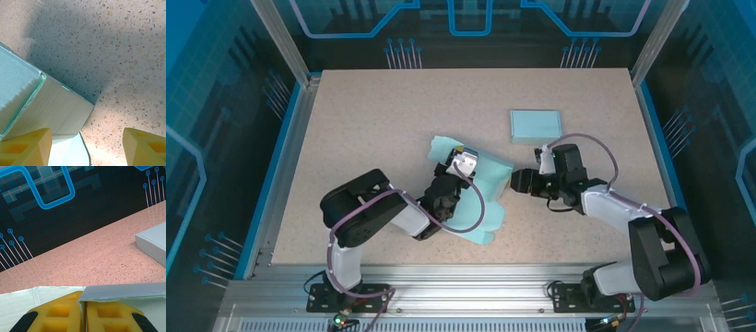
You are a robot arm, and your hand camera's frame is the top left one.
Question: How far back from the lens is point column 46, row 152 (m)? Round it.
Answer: 0.08 m

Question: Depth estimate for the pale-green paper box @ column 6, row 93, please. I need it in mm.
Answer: 77 mm

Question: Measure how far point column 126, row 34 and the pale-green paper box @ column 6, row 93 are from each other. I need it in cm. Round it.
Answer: 13 cm

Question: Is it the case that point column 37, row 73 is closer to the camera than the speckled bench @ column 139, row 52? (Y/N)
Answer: Y

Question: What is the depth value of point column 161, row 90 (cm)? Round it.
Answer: 12 cm

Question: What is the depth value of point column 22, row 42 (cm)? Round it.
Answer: 30 cm

